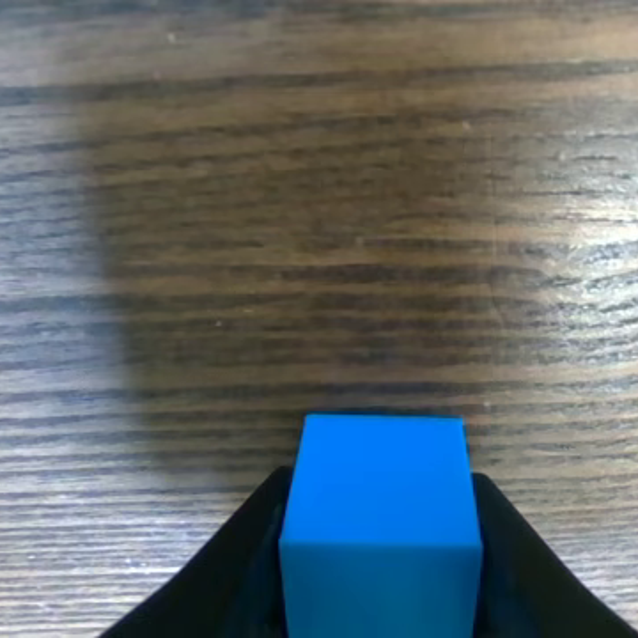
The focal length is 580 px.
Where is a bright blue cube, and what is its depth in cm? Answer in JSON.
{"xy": [380, 541], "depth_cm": 7.5}
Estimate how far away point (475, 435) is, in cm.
9.6
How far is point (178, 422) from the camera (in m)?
0.096
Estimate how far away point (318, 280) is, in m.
0.084
